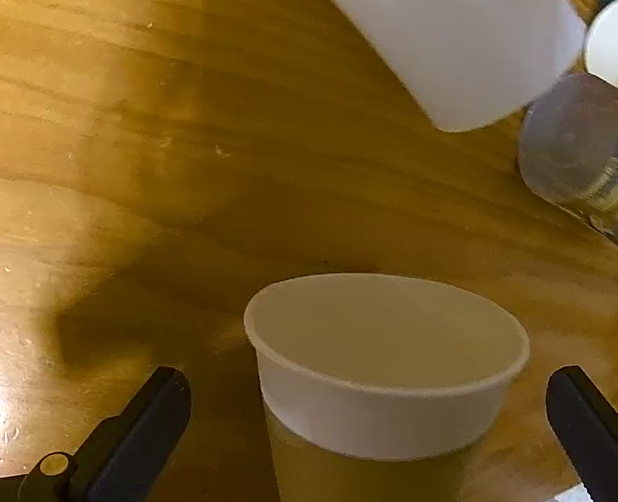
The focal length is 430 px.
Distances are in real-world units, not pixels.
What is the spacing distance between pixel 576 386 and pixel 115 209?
0.127m

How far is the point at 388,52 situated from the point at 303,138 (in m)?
0.036

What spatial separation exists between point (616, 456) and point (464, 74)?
3.90 inches

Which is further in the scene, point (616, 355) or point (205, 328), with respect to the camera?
point (616, 355)

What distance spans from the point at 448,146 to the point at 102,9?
12.7 centimetres

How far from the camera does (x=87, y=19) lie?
0.096 m

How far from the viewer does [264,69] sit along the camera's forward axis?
119 millimetres

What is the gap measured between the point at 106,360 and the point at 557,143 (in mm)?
175

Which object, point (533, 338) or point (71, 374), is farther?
point (533, 338)

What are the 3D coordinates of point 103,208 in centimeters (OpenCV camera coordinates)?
(-5.6, -1.1, 10.8)

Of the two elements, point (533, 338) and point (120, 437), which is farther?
point (533, 338)

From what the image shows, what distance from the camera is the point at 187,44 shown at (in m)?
0.109

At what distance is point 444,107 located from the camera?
11.3 centimetres

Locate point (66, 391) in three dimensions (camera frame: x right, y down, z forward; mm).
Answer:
(-74, 41, 109)

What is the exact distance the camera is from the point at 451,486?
0.308 ft

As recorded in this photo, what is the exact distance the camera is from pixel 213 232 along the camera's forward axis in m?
0.122

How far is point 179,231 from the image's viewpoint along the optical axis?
0.118 meters

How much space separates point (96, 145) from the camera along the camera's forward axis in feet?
0.342

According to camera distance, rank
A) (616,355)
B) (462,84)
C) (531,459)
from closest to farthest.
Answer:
(462,84) < (531,459) < (616,355)

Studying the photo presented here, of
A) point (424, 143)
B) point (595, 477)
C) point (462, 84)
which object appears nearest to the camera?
point (595, 477)

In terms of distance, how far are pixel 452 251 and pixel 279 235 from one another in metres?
0.071

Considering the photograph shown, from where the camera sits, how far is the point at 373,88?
0.135 metres

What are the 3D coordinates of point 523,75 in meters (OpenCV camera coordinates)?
(0.055, -0.046, 0.096)
